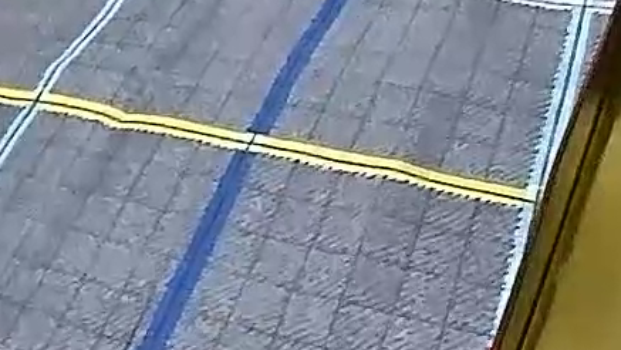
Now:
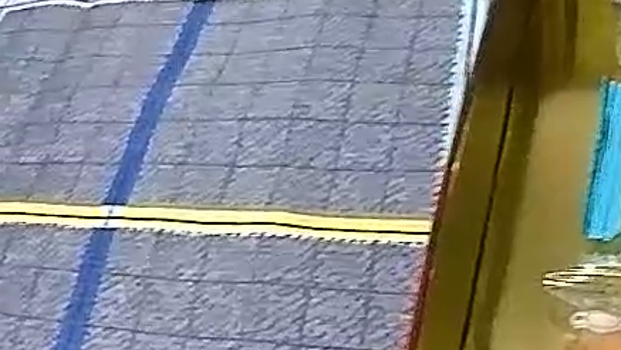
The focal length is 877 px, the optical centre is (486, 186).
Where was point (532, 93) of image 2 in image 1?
[616, 104]
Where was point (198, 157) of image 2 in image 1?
[335, 107]
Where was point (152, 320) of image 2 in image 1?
[283, 230]
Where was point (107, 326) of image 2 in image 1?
[242, 229]
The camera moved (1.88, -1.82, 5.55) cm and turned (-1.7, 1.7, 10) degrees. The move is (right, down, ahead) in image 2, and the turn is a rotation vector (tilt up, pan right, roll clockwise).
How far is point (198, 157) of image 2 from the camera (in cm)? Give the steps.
Same point in image 1: (335, 107)
Lens distortion: too large to triangulate
Depth: about 26.1 cm
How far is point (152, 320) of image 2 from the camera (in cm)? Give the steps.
Same point in image 1: (283, 230)
Lens distortion: too large to triangulate
Depth: about 22.4 cm
